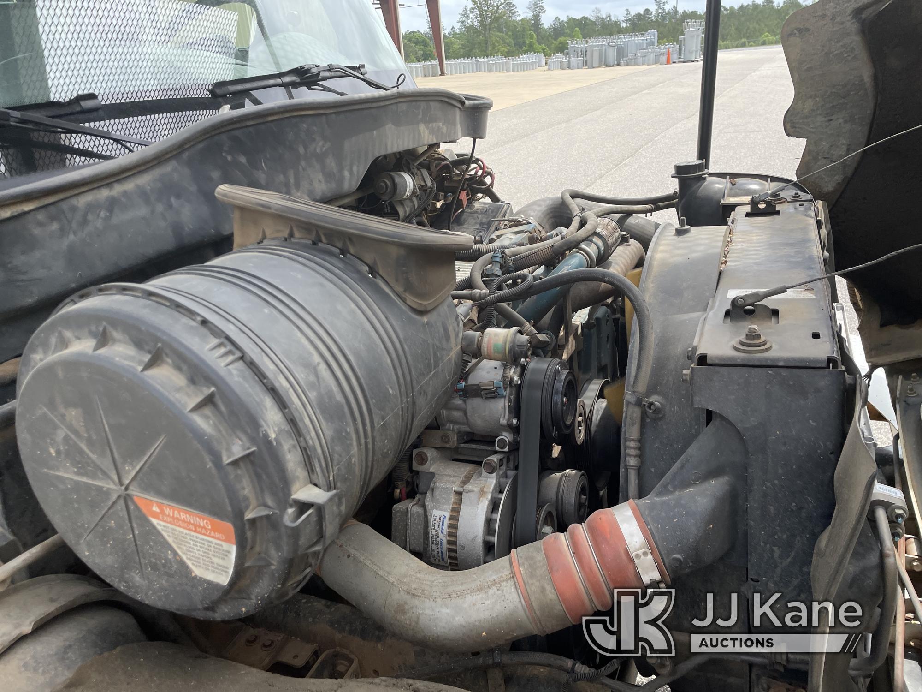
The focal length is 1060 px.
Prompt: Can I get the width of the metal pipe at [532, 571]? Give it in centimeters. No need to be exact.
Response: About 11 cm.

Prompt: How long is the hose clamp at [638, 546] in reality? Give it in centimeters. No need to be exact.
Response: About 11 cm.

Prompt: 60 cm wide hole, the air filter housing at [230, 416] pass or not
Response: Yes.

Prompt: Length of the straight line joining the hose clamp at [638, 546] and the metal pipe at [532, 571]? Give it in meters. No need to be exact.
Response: About 0.13 m.

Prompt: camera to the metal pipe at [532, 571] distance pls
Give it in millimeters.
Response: About 1319 mm.

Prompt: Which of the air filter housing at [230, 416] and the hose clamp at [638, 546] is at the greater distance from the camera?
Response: The hose clamp.

